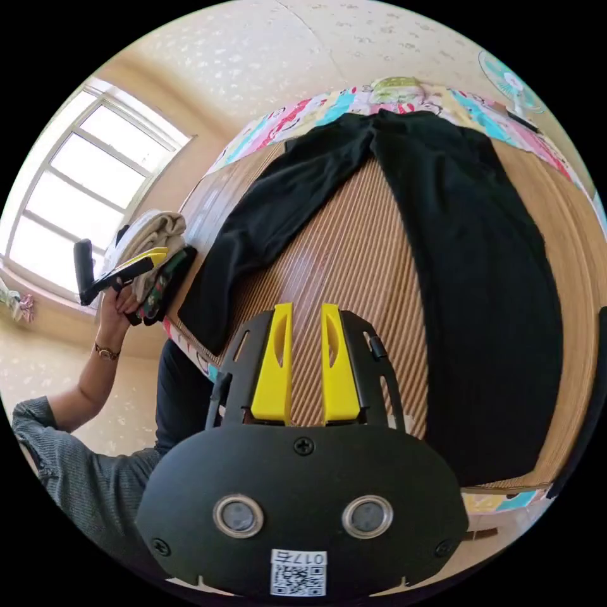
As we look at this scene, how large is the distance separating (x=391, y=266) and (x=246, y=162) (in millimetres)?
1002

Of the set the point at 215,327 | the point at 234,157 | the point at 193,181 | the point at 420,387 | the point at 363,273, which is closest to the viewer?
the point at 420,387

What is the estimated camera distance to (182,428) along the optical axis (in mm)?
439

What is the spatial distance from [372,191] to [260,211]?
0.33m

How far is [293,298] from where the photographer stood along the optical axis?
367 millimetres

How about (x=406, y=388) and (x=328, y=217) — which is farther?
(x=328, y=217)

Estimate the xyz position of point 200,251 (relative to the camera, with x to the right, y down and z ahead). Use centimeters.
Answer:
(-43.6, -23.9, 64.7)

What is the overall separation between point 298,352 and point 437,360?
23.5cm

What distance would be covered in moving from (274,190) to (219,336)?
461mm

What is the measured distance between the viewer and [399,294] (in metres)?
0.27

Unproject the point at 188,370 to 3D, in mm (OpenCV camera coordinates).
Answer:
(-424, 225, 544)

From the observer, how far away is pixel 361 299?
30.1cm

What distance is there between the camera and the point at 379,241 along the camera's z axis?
1.039 ft

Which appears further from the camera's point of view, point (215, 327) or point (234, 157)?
point (234, 157)

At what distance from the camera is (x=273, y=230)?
45.0 cm

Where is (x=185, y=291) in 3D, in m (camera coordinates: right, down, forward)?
(-0.476, -0.067, 0.612)

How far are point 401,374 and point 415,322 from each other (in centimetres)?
8.4

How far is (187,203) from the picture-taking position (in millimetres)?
1033

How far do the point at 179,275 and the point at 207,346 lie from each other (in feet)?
1.35

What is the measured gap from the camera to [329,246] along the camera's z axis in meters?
0.37

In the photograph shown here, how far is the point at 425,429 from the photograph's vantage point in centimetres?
19.4

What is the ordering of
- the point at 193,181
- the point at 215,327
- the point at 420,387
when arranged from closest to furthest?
the point at 420,387
the point at 215,327
the point at 193,181
